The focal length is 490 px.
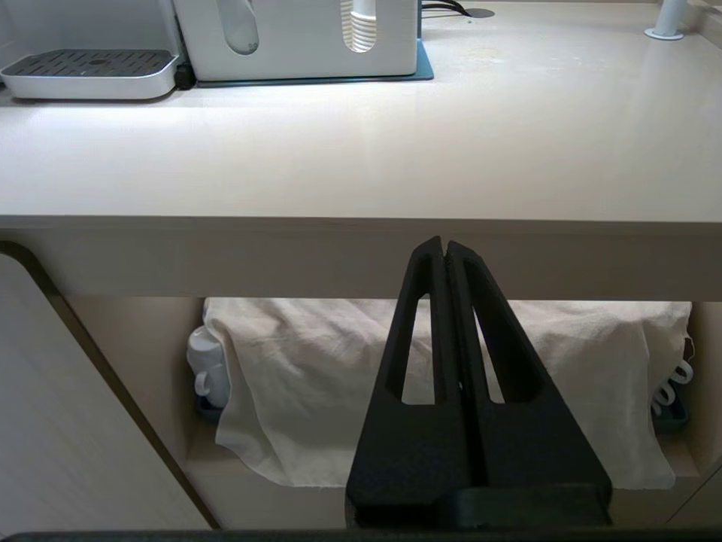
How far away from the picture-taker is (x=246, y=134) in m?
0.526

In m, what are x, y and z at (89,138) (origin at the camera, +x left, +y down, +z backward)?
(0.279, -0.137, -0.534)

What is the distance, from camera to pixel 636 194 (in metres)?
0.414

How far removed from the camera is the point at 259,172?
0.468 meters

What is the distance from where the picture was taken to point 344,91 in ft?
1.971

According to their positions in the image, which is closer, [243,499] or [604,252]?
[604,252]

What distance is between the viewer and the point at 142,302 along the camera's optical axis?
26.14 inches

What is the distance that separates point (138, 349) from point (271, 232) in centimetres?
34.2

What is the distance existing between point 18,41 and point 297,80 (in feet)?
1.111

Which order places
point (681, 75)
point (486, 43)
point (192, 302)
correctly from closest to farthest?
point (681, 75) < point (486, 43) < point (192, 302)

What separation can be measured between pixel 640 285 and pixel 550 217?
12.3cm

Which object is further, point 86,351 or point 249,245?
point 86,351

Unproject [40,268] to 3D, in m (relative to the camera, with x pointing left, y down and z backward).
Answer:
(0.298, -0.002, -0.486)

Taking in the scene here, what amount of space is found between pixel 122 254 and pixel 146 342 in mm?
251

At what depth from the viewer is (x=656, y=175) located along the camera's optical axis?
0.436 m

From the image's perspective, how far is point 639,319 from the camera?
66.3cm

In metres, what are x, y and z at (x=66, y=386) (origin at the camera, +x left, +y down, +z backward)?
(0.345, 0.136, -0.606)

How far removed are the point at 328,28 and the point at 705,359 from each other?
2.309 feet

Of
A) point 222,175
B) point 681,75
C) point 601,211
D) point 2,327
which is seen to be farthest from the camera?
point 681,75

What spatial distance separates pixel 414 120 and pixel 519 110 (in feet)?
0.400

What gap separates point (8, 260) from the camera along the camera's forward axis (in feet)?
1.519

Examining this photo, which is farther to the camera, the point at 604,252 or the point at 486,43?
the point at 486,43

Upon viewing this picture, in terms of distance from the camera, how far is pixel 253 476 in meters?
0.794
